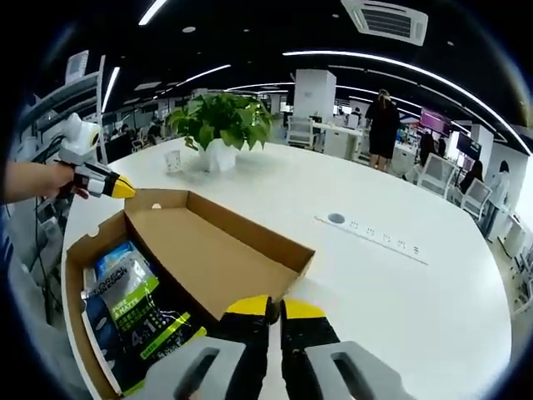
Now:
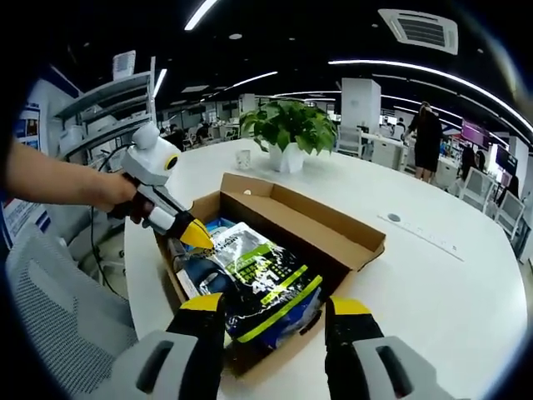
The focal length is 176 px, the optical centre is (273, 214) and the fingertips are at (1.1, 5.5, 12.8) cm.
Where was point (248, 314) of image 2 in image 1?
[131, 367]
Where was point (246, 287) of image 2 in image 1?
[126, 337]
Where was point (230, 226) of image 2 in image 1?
[126, 255]
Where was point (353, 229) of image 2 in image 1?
[274, 245]
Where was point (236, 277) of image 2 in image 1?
[119, 324]
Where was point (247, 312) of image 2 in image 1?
[129, 364]
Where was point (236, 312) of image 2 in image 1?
[121, 364]
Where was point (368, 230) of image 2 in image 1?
[293, 246]
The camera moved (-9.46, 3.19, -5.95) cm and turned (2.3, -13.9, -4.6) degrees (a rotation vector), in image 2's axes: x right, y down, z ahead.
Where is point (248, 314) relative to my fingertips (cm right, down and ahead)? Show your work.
Same point in image 1: (131, 367)
Lens distortion: too large to triangulate
Depth by eye ≈ 15.3 cm
Right of the camera ≈ -2.5 cm
Down from the camera ≈ 9.9 cm
From the fingertips = (right, down, depth) - fingertips = (-2.5, 9.9, 15.3) - (1.1, 5.5, 12.8) = (-3.6, 4.4, 2.5) cm
Would closing now pinch that exact spot? no
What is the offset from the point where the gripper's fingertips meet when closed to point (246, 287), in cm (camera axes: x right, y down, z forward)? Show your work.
Same point in image 1: (126, 337)
Lens distortion: too large to triangulate
Depth by eye ≈ 17.8 cm
Right of the camera ≈ -3.0 cm
Down from the camera ≈ 7.9 cm
From the fingertips = (right, down, depth) - fingertips = (-3.0, 7.9, 17.8) - (1.1, 5.5, 12.8) = (-4.1, 2.4, 5.0) cm
Would closing now pinch that exact spot? no
